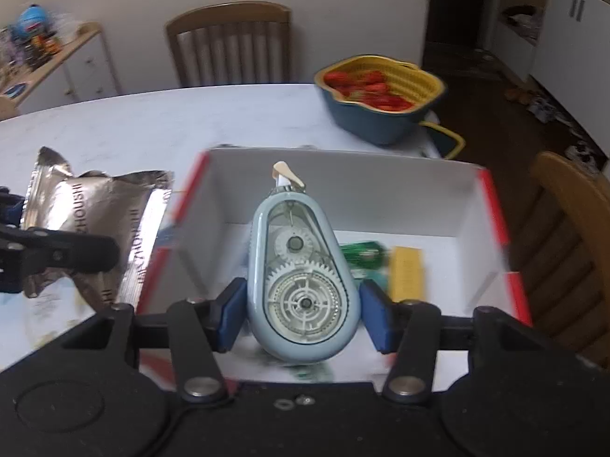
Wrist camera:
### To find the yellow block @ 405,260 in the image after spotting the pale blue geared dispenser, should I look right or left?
right

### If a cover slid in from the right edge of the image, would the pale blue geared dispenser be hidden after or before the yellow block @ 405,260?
after

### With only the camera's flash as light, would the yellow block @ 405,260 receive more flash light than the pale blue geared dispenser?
no

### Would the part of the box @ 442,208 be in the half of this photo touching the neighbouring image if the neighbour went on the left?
no

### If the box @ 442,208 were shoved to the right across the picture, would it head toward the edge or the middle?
the edge

